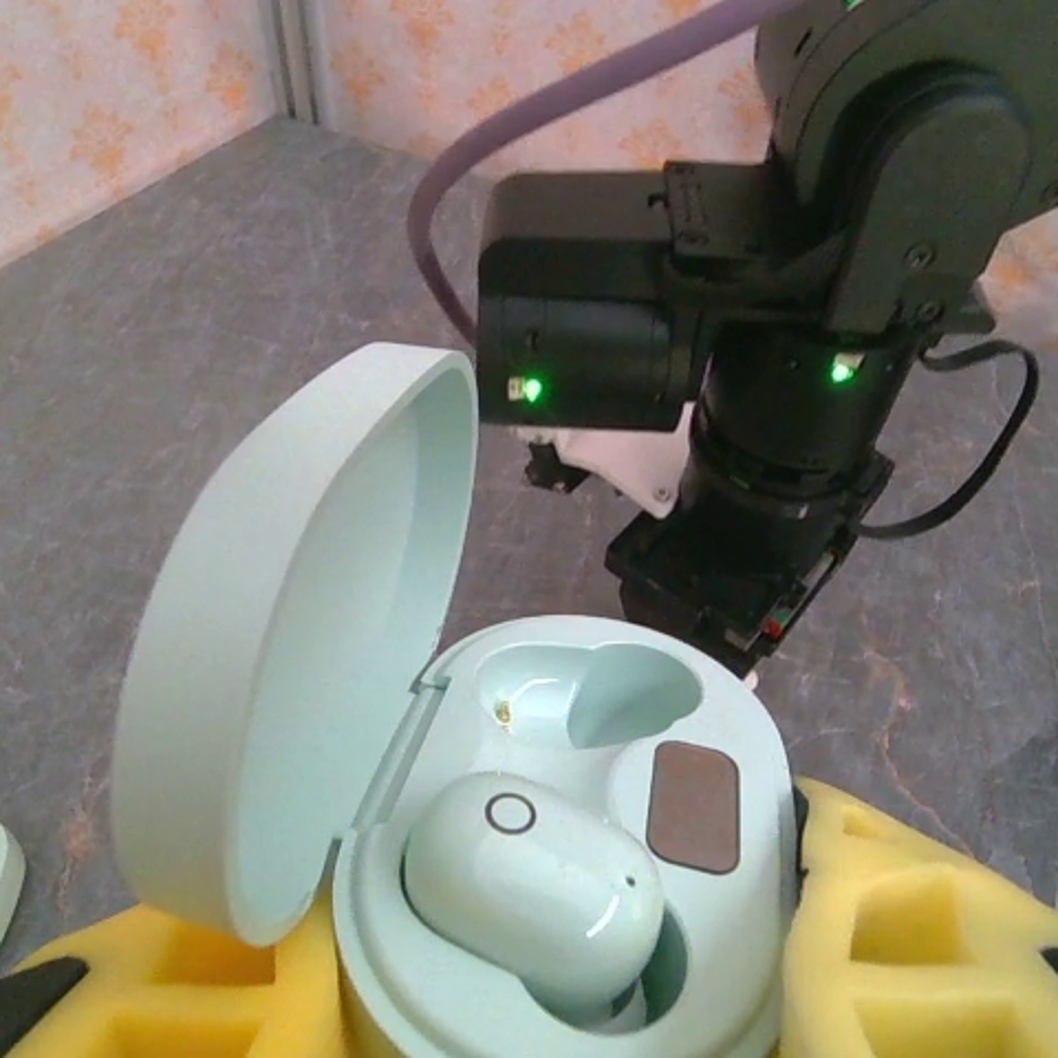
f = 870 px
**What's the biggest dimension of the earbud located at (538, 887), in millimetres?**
20 millimeters

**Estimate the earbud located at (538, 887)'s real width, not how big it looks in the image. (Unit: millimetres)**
13 millimeters

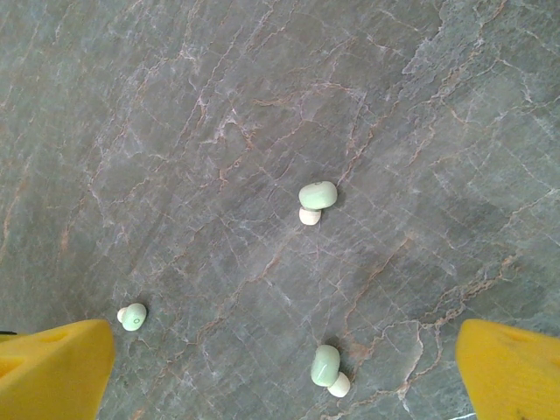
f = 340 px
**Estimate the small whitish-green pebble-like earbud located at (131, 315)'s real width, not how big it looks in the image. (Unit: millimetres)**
20 millimeters

